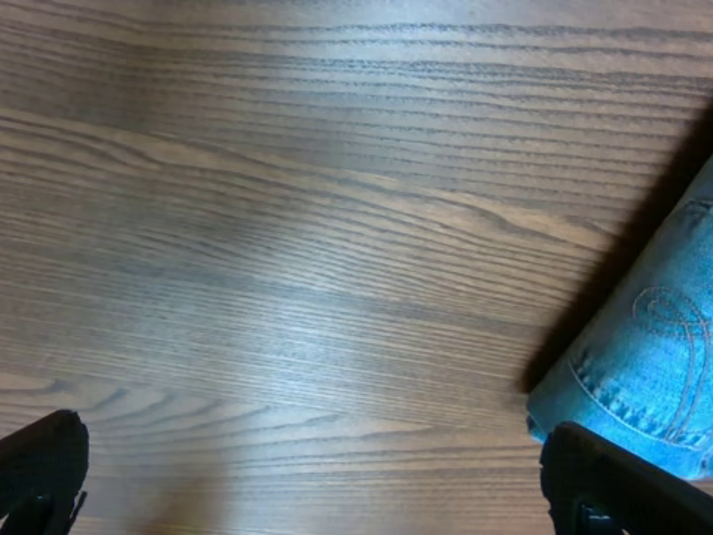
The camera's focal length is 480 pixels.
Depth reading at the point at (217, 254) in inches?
10.6 inches
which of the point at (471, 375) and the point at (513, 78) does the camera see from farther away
the point at (471, 375)
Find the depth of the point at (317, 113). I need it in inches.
9.6 inches
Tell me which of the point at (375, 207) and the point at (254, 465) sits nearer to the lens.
the point at (375, 207)
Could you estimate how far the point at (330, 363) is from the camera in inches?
12.2 inches
